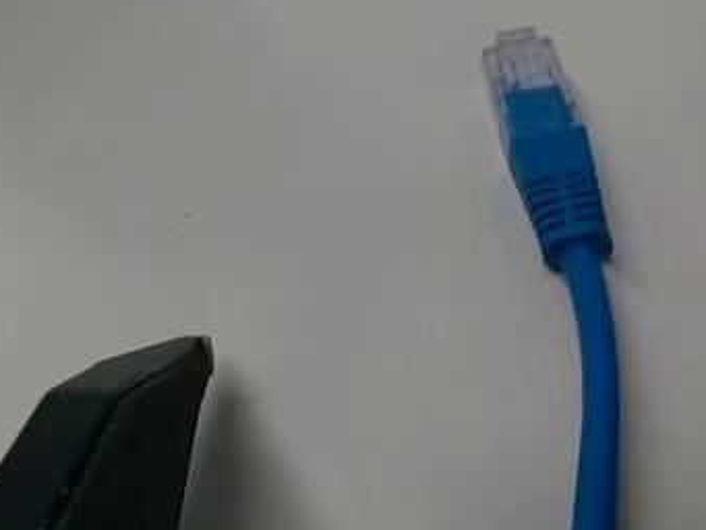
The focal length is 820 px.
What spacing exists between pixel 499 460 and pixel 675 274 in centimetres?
3.8

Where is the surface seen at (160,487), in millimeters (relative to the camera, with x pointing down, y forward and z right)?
(22, 82, -19)

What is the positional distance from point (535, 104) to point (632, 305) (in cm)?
3.5

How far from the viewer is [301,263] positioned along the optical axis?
0.405 ft

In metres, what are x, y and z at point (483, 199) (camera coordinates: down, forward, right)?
(-0.010, 0.127, 0.020)

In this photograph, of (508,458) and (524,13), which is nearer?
(508,458)

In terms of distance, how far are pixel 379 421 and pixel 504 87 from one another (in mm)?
60

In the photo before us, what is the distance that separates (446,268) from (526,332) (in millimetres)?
16

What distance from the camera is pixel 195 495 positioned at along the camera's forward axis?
0.345ft

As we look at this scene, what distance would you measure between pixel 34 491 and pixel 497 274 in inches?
2.86

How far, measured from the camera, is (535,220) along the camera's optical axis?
11.6cm

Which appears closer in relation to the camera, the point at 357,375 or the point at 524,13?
the point at 357,375

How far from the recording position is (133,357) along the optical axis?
3.60 inches

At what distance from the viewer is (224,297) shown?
121mm

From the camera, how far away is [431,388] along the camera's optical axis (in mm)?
109

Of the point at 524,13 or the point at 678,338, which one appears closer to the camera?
the point at 678,338

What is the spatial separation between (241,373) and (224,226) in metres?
0.026

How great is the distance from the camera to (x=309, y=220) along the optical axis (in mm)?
128

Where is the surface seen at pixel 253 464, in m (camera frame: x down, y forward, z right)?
(0.026, 0.106, -0.013)

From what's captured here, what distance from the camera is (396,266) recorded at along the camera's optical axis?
12.1cm

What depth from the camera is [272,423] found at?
10.9cm
